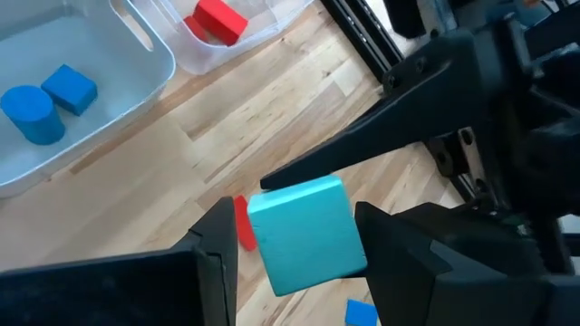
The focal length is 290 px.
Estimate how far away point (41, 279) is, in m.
0.04
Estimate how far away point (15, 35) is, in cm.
27.4
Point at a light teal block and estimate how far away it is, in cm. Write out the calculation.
Pixel: (306, 237)
Edge pixels: (258, 248), (354, 219)
Span in the image = sqrt((354 - 258)**2 + (248 - 219)**2) = 100 px
Physical span ~ 3.1 cm
Depth = focal length * physical span / span in the image = 290 * 3.1 / 100 = 9.0 cm
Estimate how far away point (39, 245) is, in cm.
25.7
